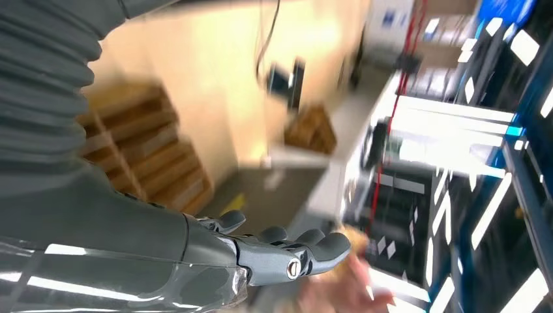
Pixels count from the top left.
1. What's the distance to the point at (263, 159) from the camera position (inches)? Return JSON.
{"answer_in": 32.0}
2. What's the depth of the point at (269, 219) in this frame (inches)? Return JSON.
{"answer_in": 18.1}
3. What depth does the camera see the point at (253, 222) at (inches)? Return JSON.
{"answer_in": 18.4}
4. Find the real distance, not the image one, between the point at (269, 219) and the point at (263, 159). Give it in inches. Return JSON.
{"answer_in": 14.5}
